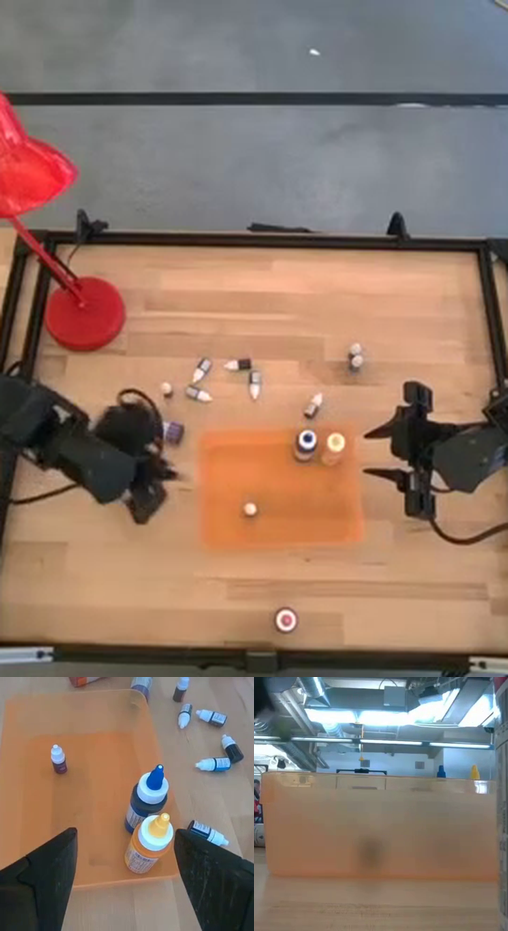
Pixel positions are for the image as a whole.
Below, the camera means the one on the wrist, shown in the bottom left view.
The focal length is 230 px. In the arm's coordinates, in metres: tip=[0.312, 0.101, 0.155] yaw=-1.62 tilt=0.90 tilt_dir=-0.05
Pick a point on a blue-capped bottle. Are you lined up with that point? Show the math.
Blue-capped bottle: at (148, 800)
Spot straight below the gripper: (117, 897)
Offset right in the image ≈ 0.027 m
Offset up in the image ≈ 0.070 m
Image right, in the arm's axes = (cos(yaw), sin(yaw)) = (cos(-1.62), sin(-1.62)) = (-0.049, -0.999)
Image up, in the arm's axes = (-sin(yaw), cos(yaw)) = (0.999, -0.049)
Move = offset right × image right + offset up × image up = 0.027 × (-0.049, -0.999) + 0.070 × (0.999, -0.049) = (0.069, -0.030) m
New position = tip + move = (0.312, 0.101) + (0.069, -0.030) = (0.381, 0.071) m
Distance to move = √(0.069² + (-0.030)²) = 0.075 m
Lined up (within 0.02 m)? 0.075 ≥ 0.02, so no
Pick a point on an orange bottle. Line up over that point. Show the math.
Orange bottle: at (150, 842)
Spot straight below the gripper: (117, 897)
Offset right in the image ≈ 0.024 m
Offset up in the image ≈ 0.027 m
Image right, in the arm's axes = (cos(yaw), sin(yaw)) = (cos(-1.62), sin(-1.62)) = (-0.049, -0.999)
Image up, in the arm's axes = (-sin(yaw), cos(yaw)) = (0.999, -0.049)
Move = offset right × image right + offset up × image up = 0.024 × (-0.049, -0.999) + 0.027 × (0.999, -0.049) = (0.026, -0.025) m
New position = tip + move = (0.312, 0.101) + (0.026, -0.025) = (0.338, 0.076) m
Distance to move = √(0.026² + (-0.025)²) = 0.036 m
Already lined up (within 0.02 m)? 0.036 ≥ 0.02, so no
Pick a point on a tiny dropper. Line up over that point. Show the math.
Tiny dropper: at (57, 759)
Spot straight below the gripper: (117, 897)
Offset right in the image ≈ -0.076 m
Offset up in the image ≈ 0.160 m
Image right, in the arm's axes = (cos(yaw), sin(yaw)) = (cos(-1.62), sin(-1.62)) = (-0.049, -0.999)
Image up, in the arm's axes = (-sin(yaw), cos(yaw)) = (0.999, -0.049)
Move = offset right × image right + offset up × image up = -0.076 × (-0.049, -0.999) + 0.160 × (0.999, -0.049) = (0.164, 0.068) m
New position = tip + move = (0.312, 0.101) + (0.164, 0.068) = (0.476, 0.169) m
Distance to move = √(0.164² + 0.068²) = 0.178 m
Already lined up (within 0.02 m)? 0.178 ≥ 0.02, so no
